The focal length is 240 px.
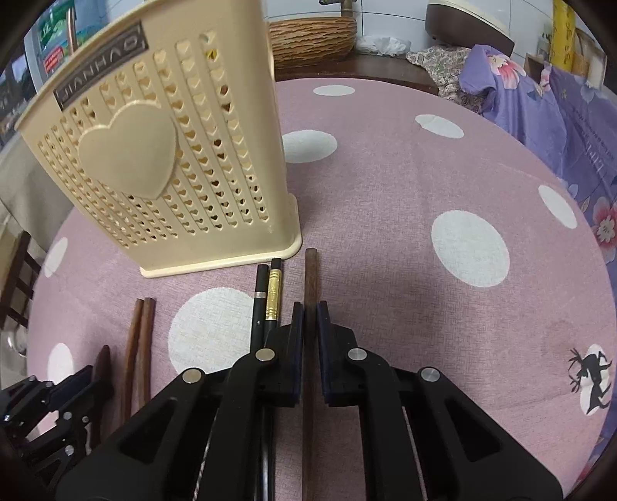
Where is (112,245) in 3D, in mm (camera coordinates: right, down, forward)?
(-202, -4, 182)

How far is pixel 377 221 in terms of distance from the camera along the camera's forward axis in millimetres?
165

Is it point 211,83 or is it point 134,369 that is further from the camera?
point 134,369

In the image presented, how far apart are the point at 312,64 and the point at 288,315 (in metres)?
0.62

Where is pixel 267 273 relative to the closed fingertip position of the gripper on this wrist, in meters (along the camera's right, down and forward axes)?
(-0.027, -0.021, 0.016)

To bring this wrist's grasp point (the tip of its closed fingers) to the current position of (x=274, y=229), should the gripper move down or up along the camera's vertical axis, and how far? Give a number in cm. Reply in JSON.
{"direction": "up", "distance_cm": 4.7}

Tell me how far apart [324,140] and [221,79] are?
0.19 meters

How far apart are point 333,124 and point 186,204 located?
8.57 inches

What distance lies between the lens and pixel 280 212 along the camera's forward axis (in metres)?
0.13

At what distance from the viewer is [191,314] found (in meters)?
0.14

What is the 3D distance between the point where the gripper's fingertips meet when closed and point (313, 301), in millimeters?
8

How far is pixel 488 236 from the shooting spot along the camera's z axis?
0.484 ft

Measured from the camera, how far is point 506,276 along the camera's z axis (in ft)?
0.42

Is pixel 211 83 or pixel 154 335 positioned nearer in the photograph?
pixel 211 83

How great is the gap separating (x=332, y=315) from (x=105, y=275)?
0.21 m

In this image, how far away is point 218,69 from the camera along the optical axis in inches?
2.24

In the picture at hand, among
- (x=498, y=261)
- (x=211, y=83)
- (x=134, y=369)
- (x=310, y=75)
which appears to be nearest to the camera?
(x=211, y=83)

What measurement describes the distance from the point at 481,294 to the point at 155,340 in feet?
0.72

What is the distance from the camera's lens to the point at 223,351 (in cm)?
12.2

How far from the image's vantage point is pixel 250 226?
127mm

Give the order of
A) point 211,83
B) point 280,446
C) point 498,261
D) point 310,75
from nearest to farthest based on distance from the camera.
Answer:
point 211,83 < point 280,446 < point 498,261 < point 310,75

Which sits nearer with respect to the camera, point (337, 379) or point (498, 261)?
point (337, 379)

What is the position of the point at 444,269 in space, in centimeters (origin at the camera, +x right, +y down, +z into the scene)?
(8.9, 1.4, 13.7)

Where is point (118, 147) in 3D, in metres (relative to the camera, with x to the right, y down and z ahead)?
(-0.080, -0.043, 0.069)

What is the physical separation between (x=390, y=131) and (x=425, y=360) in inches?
9.38

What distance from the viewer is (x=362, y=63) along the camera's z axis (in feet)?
1.61

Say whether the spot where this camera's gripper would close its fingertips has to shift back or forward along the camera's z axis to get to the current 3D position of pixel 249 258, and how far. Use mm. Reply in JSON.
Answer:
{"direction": "forward", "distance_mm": 22}
